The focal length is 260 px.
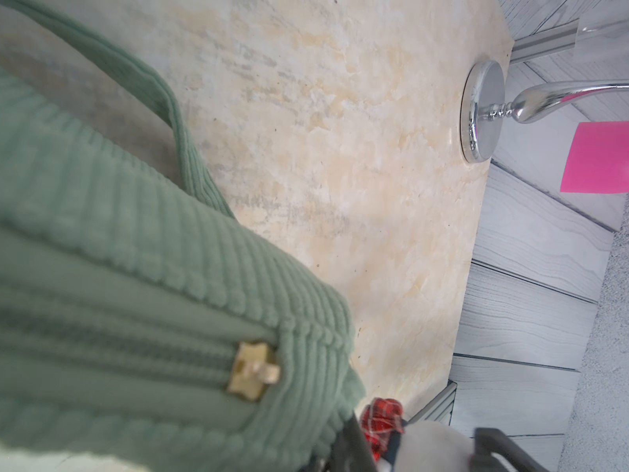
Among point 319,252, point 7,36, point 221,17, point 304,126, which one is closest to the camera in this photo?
point 7,36

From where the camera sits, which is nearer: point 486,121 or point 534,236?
point 486,121

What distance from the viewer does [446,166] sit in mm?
424

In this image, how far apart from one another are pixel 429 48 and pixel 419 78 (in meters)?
0.039

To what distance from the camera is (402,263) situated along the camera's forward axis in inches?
14.63

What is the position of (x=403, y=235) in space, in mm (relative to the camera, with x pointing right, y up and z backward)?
(123, 0, -365)

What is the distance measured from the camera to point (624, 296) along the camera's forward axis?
1.712ft

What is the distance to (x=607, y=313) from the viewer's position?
21.17 inches

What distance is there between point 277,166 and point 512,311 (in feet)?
2.152

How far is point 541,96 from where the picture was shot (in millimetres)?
388

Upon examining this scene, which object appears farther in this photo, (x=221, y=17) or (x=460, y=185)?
(x=460, y=185)

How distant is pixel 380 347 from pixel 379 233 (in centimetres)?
15.4

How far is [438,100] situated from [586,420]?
2.492ft

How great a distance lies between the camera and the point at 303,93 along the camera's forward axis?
217mm

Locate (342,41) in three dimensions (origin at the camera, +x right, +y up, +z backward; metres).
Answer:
(0.024, 0.159, -0.239)

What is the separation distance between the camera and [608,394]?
0.561 metres

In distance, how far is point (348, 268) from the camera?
0.956ft
